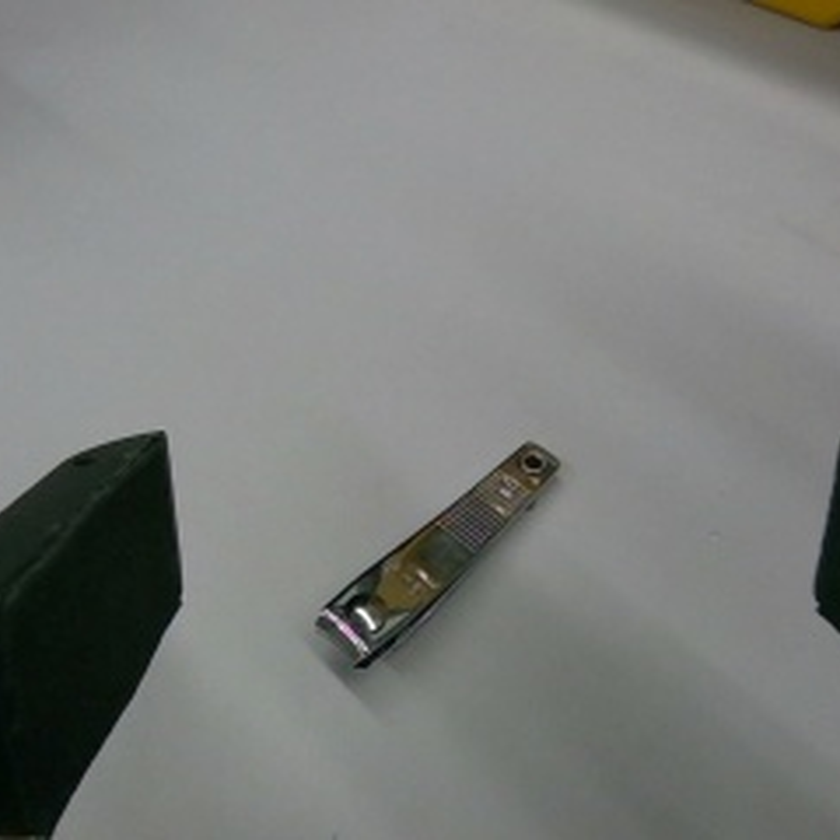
A gripper closing on the metal nail clipper @ x=442, y=558 needs an opening of about 0.01 meters.
Tip to tip, the metal nail clipper @ x=442, y=558 measures about 0.06 meters.
